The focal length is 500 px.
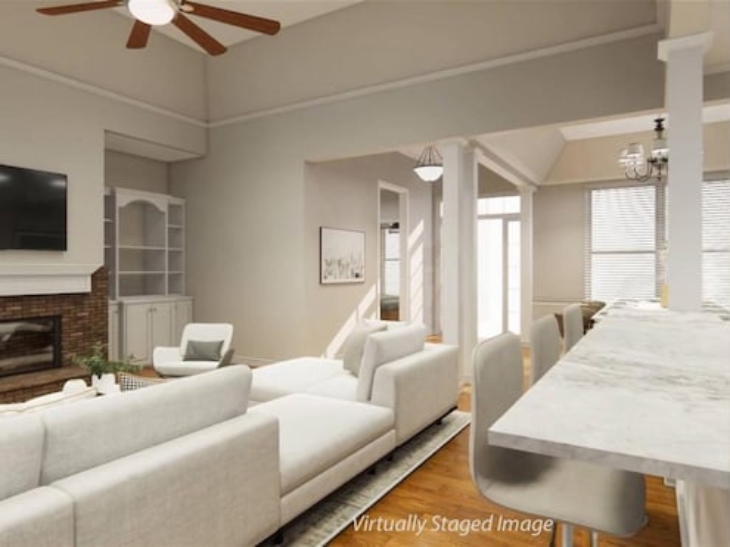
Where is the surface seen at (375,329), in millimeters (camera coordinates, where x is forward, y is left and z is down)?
(3838, -79, 430)

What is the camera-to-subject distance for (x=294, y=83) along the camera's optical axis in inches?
228

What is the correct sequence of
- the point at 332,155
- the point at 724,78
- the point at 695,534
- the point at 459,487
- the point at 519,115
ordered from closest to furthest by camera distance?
1. the point at 695,534
2. the point at 459,487
3. the point at 724,78
4. the point at 519,115
5. the point at 332,155

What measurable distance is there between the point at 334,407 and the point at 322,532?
75 cm

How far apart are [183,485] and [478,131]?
4.07m

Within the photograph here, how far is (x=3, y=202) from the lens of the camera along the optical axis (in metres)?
4.51

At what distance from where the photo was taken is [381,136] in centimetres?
532

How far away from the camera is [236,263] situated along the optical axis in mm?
6342

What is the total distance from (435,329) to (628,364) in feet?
24.9

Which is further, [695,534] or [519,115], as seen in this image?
[519,115]

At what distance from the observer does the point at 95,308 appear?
5.33m

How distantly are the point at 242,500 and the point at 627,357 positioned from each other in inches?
56.8

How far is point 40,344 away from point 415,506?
422 cm

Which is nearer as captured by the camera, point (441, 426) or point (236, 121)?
point (441, 426)

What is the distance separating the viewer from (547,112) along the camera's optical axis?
14.5 feet

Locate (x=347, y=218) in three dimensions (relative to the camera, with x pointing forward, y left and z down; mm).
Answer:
(6606, 235, -721)

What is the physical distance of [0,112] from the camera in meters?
4.55

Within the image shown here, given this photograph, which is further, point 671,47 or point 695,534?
point 671,47

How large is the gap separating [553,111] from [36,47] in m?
4.85

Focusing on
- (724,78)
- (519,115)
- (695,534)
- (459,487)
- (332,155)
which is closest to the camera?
(695,534)

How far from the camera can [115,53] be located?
211 inches

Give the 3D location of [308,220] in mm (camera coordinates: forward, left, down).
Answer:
(5895, 662, -626)

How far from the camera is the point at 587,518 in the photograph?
124cm
